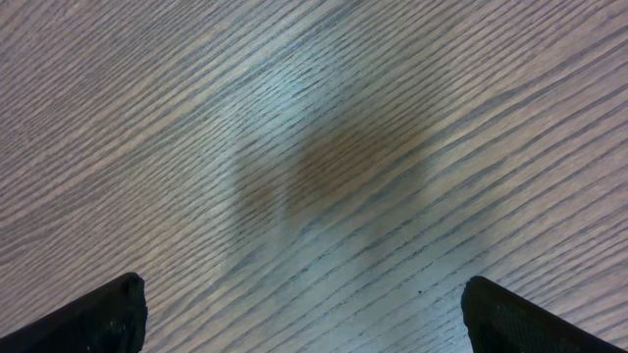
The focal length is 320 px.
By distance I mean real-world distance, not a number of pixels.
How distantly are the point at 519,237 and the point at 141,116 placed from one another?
0.229 meters

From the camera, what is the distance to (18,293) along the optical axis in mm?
211

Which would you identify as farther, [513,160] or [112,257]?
[112,257]

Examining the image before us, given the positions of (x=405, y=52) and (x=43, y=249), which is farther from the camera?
(x=43, y=249)

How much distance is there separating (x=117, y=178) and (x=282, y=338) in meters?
0.143

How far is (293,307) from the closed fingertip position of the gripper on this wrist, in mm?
114

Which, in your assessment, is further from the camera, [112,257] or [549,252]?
[112,257]

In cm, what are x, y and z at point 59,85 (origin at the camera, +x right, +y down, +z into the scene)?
(-14.9, -5.3, 18.6)

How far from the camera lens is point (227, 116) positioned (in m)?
0.182

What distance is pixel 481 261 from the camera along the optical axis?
0.602ft

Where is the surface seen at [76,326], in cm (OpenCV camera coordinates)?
(-5.0, 3.2, 6.8)

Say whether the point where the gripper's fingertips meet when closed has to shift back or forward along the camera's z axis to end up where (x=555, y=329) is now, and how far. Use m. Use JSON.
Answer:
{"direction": "back", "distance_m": 0.032}

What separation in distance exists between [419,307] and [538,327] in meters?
0.136

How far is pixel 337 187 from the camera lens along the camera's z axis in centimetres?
18.3

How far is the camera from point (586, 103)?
0.545 feet

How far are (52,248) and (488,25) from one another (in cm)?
29.1

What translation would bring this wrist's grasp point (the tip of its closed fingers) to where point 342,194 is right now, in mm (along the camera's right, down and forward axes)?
(18, -24, 89)

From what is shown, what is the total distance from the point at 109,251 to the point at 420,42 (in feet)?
0.734

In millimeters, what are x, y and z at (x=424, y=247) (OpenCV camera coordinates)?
(66, 42, 185)

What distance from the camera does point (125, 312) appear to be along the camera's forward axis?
8.5cm

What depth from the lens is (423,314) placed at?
0.191 meters

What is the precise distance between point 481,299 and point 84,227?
0.221 metres

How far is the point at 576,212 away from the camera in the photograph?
0.175 m

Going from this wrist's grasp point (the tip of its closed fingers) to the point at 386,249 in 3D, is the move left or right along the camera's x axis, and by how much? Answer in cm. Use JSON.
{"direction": "right", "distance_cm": 4.4}

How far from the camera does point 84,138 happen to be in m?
0.190
